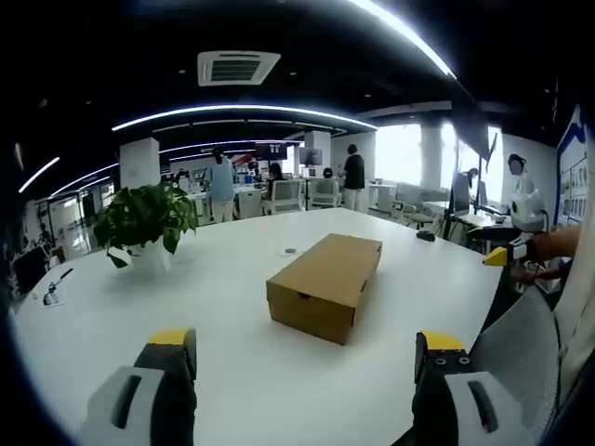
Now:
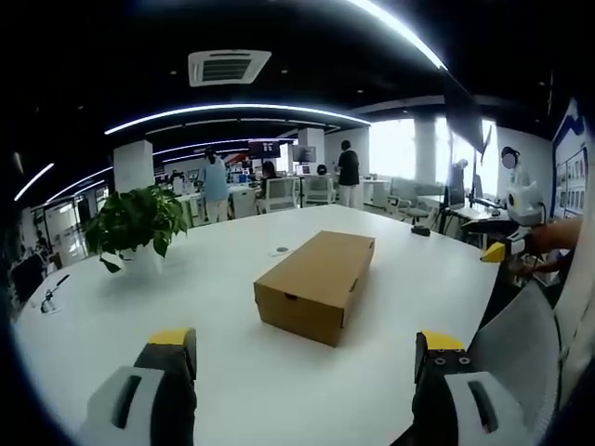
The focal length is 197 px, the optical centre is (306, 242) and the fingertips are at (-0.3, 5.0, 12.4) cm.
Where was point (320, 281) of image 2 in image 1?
[331, 281]
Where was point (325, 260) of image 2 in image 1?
[336, 262]
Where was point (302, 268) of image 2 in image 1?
[313, 269]
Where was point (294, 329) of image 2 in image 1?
[303, 327]
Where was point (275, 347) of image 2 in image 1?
[284, 345]
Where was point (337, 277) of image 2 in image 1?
[347, 278]
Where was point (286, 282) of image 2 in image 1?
[298, 282]
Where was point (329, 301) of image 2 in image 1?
[340, 300]
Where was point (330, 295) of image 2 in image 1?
[341, 294]
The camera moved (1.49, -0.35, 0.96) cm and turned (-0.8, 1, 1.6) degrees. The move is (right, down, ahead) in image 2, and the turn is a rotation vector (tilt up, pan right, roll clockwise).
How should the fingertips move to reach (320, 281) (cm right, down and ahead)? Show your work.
Match in image 1: (331, 281)
Lens distortion: small
Corrected for the turn = (331, 281) rotated by (0.8, -1, -1.6) degrees = (328, 277)
Parallax in x = 328 − 320 = 8 px, too small to triangulate
Depth ≈ 31.8 cm
Right of the camera = (x − centre x) × depth / focal length = (320 − 306) × 31.8 / 197 = 2.3 cm
Down from the camera = (y − centre y) × depth / focal length = (281 − 242) × 31.8 / 197 = 6.3 cm
From the fingertips = (right, down, depth) − fingertips = (2.3, 6.3, 31.8) − (-0.3, 5.0, 12.4) = (2.6, 1.3, 19.4) cm
Would the fingertips close on that exact spot? no
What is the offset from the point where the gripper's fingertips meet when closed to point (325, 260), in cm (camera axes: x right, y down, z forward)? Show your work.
Match in image 1: (336, 262)
Lens distortion: small
Corrected for the turn = (336, 262) rotated by (0.8, -1, -1.6) degrees = (333, 258)
Parallax in x = 333 − 325 = 8 px, too small to triangulate
Depth ≈ 38.7 cm
Right of the camera = (x − centre x) × depth / focal length = (325 − 306) × 38.7 / 197 = 3.7 cm
Down from the camera = (y − centre y) × depth / focal length = (260 − 242) × 38.7 / 197 = 3.5 cm
From the fingertips = (right, down, depth) − fingertips = (3.7, 3.5, 38.7) − (-0.3, 5.0, 12.4) = (4.0, -1.5, 26.3) cm
Would the fingertips close on that exact spot? no
